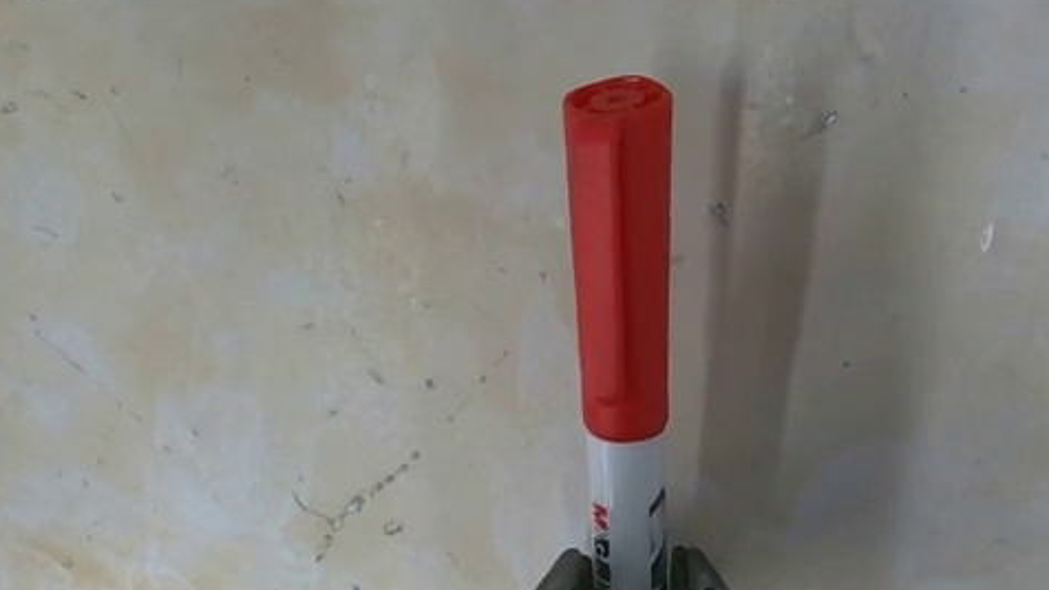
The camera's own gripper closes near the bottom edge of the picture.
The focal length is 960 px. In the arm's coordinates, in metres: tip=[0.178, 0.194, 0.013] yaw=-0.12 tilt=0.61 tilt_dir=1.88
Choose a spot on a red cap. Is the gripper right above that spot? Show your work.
Red cap: pixel (619, 109)
Where the gripper would land: (644, 556)
Offset right in the image ~ 0.005 m (as if seen from straight overhead; perspective puts the point's pixel left of the landing spot)
Offset up in the image ~ 0.067 m
Image right, in the arm's axes = (cos(yaw), sin(yaw)) = (cos(-0.12), sin(-0.12)) = (0.993, -0.120)
Image up, in the arm's axes = (-sin(yaw), cos(yaw)) = (0.120, 0.993)
Move = offset right * image right + offset up * image up = 0.005 * (0.993, -0.120) + 0.067 * (0.120, 0.993) = (0.013, 0.066) m
Goal = tip + move = (0.178, 0.194) + (0.013, 0.066) = (0.191, 0.260) m
Length of the move = sqrt(0.013**2 + 0.066**2) = 0.067 m
Lined up (within 0.02 m)? 0.067 >= 0.02, so no
